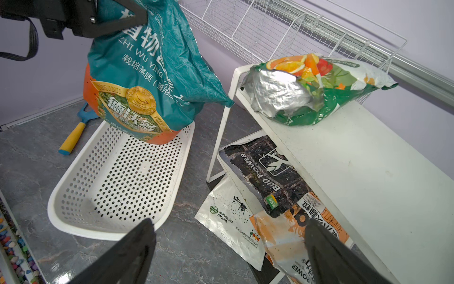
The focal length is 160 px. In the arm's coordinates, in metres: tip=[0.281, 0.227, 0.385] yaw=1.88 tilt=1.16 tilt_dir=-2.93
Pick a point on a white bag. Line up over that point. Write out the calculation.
White bag: at (224, 213)
Where the gripper would land: (192, 265)
Gap right in the picture ≈ 0.069 m
Gap up in the picture ≈ 0.105 m
Picture right, in the arm's axes = (cos(yaw), sin(yaw)) = (cos(1.88), sin(1.88)) = (-0.304, 0.953)
Picture up, in the arm's axes = (-sin(yaw), cos(yaw)) = (-0.953, -0.304)
Move = gap right × picture right + gap up × picture up = 0.069 × (-0.304, 0.953) + 0.105 × (-0.953, -0.304) = (-0.121, 0.034) m
New position = tip + move = (0.281, 0.227) + (-0.121, 0.034) = (0.160, 0.261) m
Length of the move = √((-0.121)² + 0.034²) = 0.126 m
Lined up before moving (within 0.02 m)? 0.126 ≥ 0.02, so no
